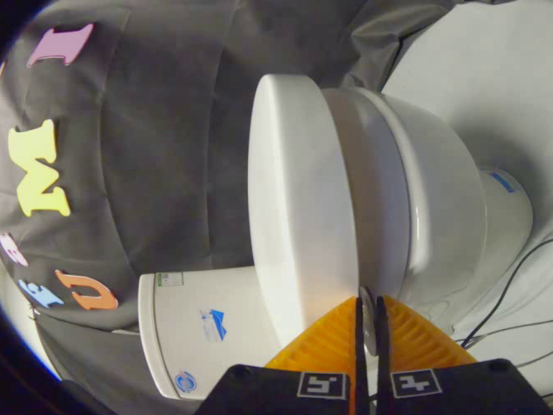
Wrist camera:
**Depth-wise, which is further back, the spot at pixel (340, 283) or the white cistern at (204, 330)?
a: the spot at pixel (340, 283)
b: the white cistern at (204, 330)**
b

**how about the spot at pixel (431, 361), is it farther than 3 cm from the camera
a: No
b: Yes**
b

**If you measured from the camera, would the spot at pixel (179, 193) or the spot at pixel (327, 302) be closer?
a: the spot at pixel (327, 302)
b: the spot at pixel (179, 193)**
a

**Give me the range from the camera to the spot at pixel (175, 152).
a: 88.3 cm
b: 163.2 cm
c: 47.8 cm
d: 301.7 cm**
a

**What depth would a depth sensor at the camera report for the spot at pixel (297, 218)?
a: 12.5 cm
b: 48.5 cm
c: 24.6 cm**
a

**I'd like to know the distance between the white cistern at (204, 330) and the spot at pixel (213, 265).
a: 17.2 cm
b: 81.4 cm
c: 37.4 cm
d: 177.0 cm**
b

**how far the spot at pixel (297, 218) from the spot at pixel (327, 302)
a: 5.4 cm
b: 11.5 cm
c: 24.5 cm**
a

**60 cm: is the spot at pixel (213, 265) farther than that from the camera?
a: No
b: Yes**
b

